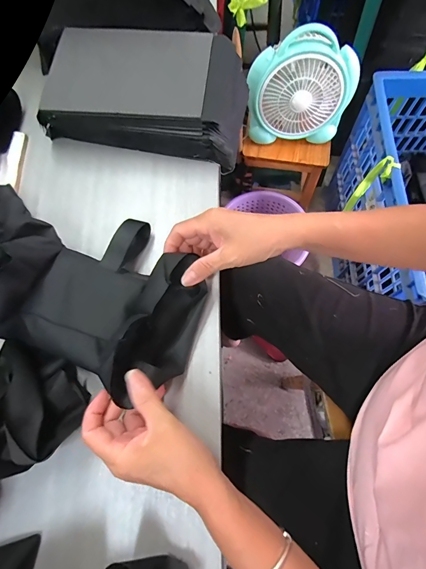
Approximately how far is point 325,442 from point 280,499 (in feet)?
0.413

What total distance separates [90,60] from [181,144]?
18.4 cm

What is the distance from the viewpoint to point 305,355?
480 mm

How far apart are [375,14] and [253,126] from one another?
39.0 centimetres

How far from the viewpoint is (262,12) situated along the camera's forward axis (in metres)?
1.342

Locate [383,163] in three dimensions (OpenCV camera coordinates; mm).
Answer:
(390, -277, 739)

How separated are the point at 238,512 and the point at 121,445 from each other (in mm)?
119

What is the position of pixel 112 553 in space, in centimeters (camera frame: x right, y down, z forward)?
(-10.1, 27.0, 32.4)

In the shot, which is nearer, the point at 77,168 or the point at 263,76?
the point at 77,168

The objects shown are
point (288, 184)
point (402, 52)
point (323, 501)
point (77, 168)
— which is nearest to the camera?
point (323, 501)

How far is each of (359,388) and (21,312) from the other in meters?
0.451

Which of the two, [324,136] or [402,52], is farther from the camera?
[402,52]

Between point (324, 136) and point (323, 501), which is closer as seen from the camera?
point (323, 501)

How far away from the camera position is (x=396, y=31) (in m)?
0.865

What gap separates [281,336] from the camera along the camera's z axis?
0.486m

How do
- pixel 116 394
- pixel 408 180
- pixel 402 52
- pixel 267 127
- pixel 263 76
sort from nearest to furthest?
pixel 116 394 < pixel 263 76 < pixel 267 127 < pixel 402 52 < pixel 408 180

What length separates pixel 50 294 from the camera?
0.365 m

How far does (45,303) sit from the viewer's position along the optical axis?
14.14 inches

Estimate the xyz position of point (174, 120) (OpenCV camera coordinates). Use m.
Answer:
(-0.051, -0.214, 0.424)

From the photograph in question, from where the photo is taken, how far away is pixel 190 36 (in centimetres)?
45.8

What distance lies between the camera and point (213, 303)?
408 mm

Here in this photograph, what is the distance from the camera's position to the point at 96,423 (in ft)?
1.016

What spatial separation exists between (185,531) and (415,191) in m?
1.146
